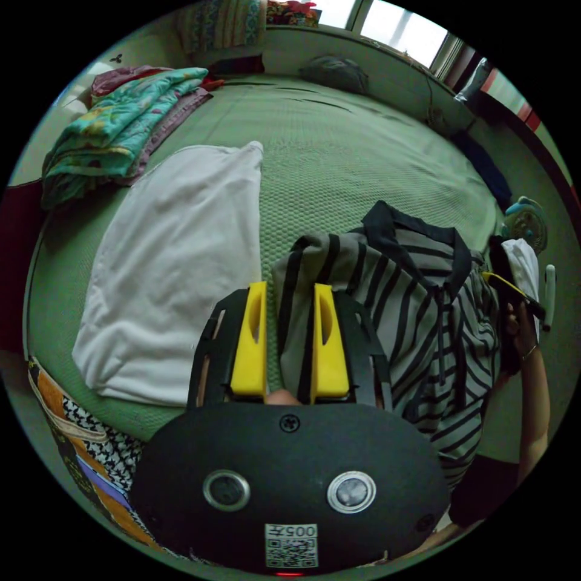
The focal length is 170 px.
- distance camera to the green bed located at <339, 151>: 30.3 centimetres
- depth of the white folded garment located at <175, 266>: 19.6 centimetres
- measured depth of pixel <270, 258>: 22.0 centimetres
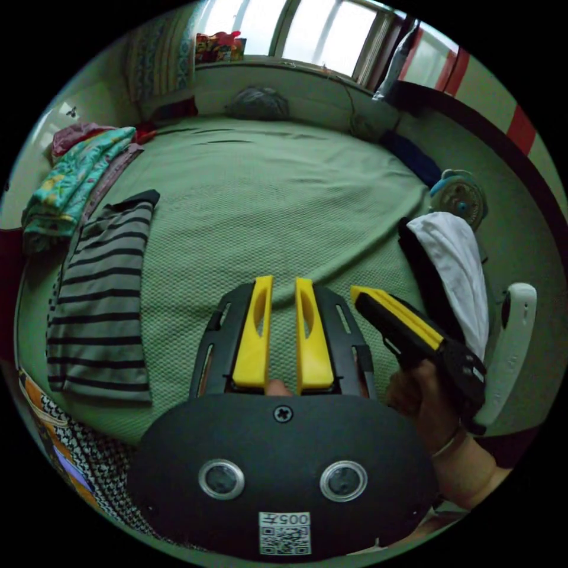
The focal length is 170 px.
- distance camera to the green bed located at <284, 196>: 43.1 centimetres
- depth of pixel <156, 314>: 25.2 centimetres
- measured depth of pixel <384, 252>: 41.3 centimetres
